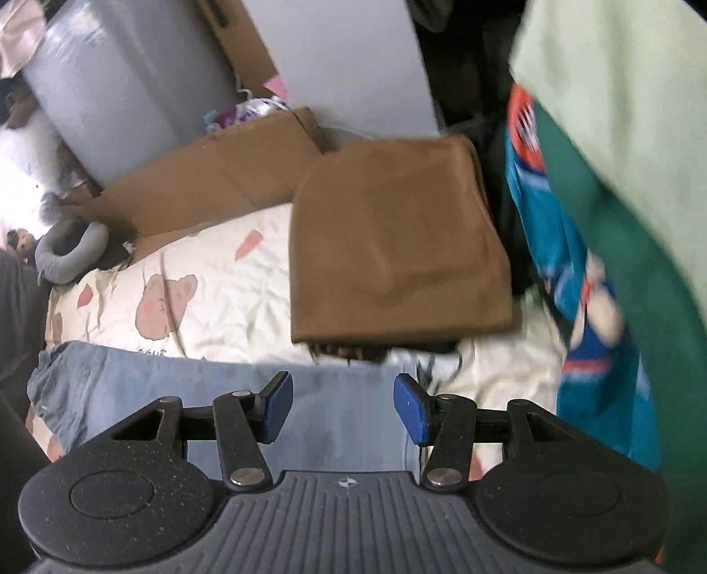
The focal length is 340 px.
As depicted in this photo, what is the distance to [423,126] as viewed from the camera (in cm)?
52.2

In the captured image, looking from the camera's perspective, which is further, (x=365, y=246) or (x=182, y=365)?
(x=182, y=365)

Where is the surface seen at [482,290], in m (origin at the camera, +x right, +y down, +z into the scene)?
(0.140, 0.003, 0.343)

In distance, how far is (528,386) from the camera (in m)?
0.308

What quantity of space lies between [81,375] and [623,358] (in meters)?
0.890

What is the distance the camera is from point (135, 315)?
635 millimetres

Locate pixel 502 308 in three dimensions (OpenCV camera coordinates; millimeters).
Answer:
(161, 22, 334)

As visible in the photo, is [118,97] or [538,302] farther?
[118,97]

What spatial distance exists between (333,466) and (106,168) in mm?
961

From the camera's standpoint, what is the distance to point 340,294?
395 mm

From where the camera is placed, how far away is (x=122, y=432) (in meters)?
0.062

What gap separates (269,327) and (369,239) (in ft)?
0.682

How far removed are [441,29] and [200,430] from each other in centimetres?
72.8

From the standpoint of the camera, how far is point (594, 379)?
8.11 inches

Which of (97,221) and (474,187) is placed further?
(97,221)

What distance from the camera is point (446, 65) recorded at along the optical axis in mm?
601

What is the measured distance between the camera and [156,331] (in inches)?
22.73
